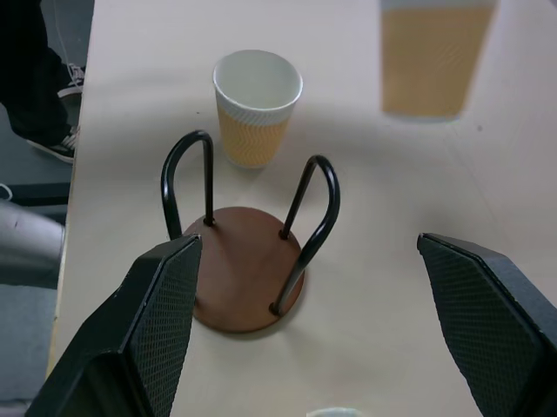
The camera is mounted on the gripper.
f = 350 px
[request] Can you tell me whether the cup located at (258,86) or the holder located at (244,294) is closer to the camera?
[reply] The holder
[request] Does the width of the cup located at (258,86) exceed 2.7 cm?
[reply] Yes
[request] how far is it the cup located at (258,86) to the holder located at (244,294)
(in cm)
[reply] Approx. 18.2 cm
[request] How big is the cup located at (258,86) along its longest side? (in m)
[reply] Approx. 0.102 m
